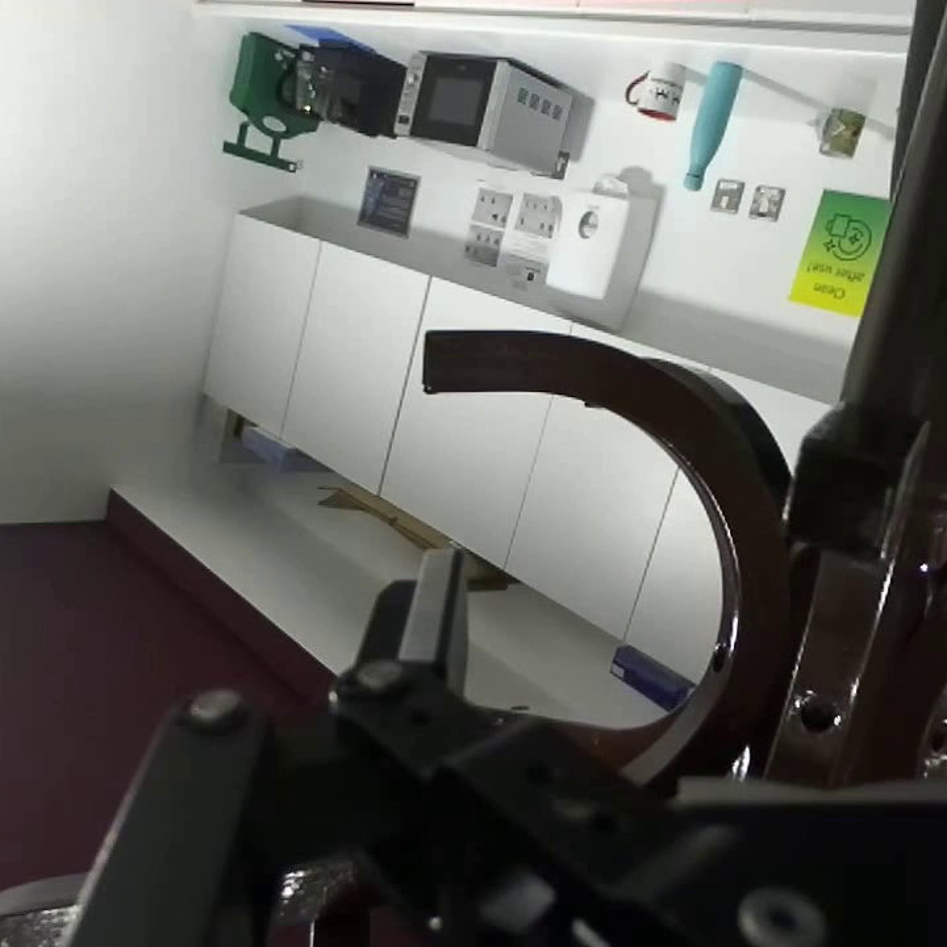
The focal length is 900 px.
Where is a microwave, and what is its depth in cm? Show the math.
Position in the image: (487, 109)
Endpoints: (403, 88), (565, 127)
Size in the image = √((565 - 403)² + (127 - 88)²) = 167 px
Actual size ≈ 50.7 cm
Depth = focal length · actual size / size in the image = 900 · 50.7 / 167 = 273.2 cm
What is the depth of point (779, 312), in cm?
234.6
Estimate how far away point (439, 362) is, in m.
0.250
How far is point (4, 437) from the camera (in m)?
3.183
